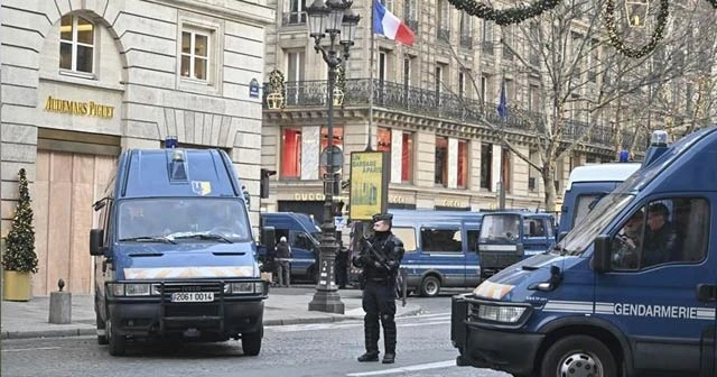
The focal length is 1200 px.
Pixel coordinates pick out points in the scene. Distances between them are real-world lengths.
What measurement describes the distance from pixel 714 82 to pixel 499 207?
10.2 metres

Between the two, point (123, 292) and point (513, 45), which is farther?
point (513, 45)

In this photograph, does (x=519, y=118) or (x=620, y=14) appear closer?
(x=620, y=14)

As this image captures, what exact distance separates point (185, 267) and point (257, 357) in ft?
5.34

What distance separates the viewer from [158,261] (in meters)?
14.7

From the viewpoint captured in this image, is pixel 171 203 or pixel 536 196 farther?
pixel 536 196

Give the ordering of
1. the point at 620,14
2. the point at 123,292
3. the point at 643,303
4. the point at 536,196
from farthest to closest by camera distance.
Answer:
the point at 536,196 > the point at 620,14 > the point at 123,292 > the point at 643,303

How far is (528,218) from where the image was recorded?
117 ft

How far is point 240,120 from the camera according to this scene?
3147 centimetres

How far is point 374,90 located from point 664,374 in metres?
38.8

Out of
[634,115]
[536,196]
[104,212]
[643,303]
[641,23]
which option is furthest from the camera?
[536,196]

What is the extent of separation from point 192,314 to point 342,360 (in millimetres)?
1958

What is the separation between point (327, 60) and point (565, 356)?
48.8ft

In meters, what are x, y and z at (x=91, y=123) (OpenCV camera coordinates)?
(-6.07, -1.46, 27.34)

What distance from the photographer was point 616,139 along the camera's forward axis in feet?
155

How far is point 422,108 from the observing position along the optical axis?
51.8m

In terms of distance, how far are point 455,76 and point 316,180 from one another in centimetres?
858

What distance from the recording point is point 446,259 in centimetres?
3597

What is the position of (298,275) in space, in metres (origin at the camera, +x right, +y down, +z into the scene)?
(-2.10, 3.05, 42.25)

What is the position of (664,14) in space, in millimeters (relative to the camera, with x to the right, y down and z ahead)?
(4577, -2602, 17969)

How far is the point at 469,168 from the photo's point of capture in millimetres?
55062

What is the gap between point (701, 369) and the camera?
1075 cm

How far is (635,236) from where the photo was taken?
10945mm
